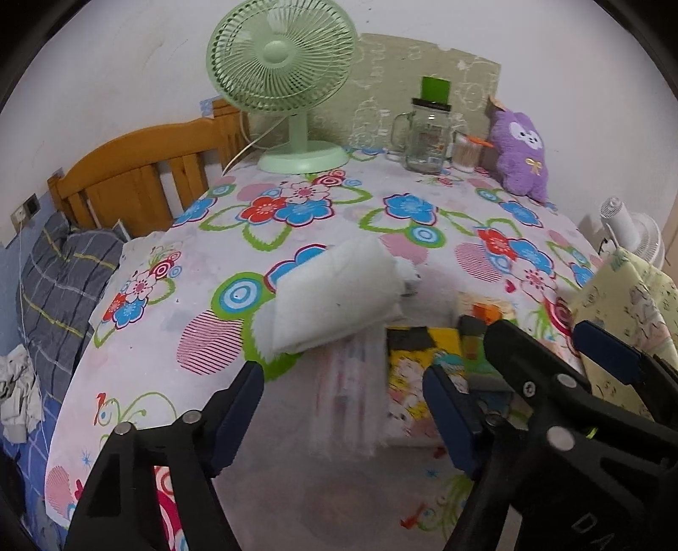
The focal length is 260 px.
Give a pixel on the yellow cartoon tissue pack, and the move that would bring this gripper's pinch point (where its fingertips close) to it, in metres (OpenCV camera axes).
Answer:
(407, 382), offset (0.036, 0.012, 0.005)

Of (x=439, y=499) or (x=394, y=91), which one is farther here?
(x=394, y=91)

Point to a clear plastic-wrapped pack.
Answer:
(348, 394)

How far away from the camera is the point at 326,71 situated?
256 millimetres

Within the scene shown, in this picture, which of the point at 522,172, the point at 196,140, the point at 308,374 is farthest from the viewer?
the point at 196,140

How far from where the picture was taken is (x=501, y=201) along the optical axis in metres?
0.37

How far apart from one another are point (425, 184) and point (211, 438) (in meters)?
0.43

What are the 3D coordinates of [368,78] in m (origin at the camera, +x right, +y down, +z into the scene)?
(0.055, -0.451, 0.400)

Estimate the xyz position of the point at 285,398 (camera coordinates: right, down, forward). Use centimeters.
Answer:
(-3.5, 6.4, 15.1)

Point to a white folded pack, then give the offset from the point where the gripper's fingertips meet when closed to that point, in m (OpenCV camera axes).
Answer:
[335,297], offset (-0.004, -0.034, 0.031)

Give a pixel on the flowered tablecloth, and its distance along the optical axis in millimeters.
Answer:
(212, 297), 205 millimeters

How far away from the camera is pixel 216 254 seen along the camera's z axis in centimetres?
24.6

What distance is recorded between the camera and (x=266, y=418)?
141mm

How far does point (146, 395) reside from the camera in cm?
13.8

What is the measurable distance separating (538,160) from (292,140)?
494mm

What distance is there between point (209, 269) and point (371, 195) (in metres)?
0.23

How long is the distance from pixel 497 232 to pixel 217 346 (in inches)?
13.60

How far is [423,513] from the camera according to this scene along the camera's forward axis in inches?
3.99

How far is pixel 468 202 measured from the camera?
0.35 metres

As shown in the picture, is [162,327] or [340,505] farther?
[162,327]

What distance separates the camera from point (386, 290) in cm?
15.5
